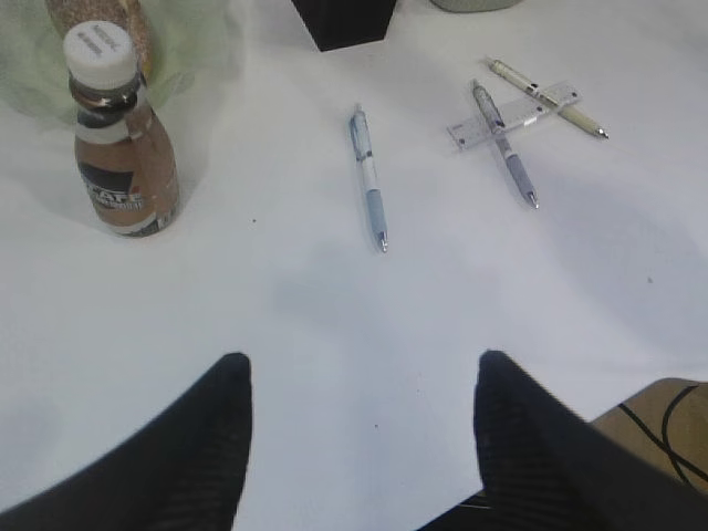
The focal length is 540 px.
Prompt: What's the depth to the bottle located at (124, 148)?
Response: 12.3 in

Prompt: left shift needed to align gripper with the bottle located at (124, 148)? Reply YES or NO.
Response: YES

